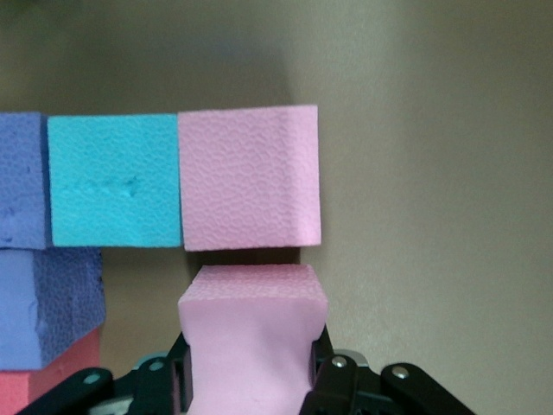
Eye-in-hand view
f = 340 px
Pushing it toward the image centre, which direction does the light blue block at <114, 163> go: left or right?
right
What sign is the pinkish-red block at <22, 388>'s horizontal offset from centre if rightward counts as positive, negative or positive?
negative
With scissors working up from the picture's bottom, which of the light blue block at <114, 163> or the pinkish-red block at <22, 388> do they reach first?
the pinkish-red block
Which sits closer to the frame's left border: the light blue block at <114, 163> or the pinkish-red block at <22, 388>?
the pinkish-red block
